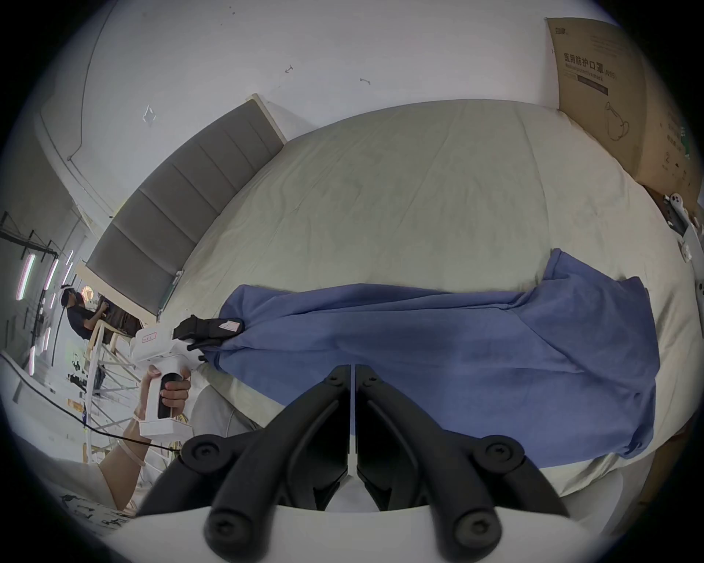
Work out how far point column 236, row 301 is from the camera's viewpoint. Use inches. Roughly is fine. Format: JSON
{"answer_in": 13}

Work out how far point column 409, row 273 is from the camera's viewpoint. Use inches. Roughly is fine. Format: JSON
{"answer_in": 10}

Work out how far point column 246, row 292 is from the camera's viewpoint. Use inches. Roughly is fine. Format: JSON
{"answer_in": 13}

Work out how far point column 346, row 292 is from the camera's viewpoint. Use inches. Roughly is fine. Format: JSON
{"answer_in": 10}

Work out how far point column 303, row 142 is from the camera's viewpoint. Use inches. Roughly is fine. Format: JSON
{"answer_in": 33}

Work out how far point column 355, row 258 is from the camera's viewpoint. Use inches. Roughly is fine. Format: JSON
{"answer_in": 12}

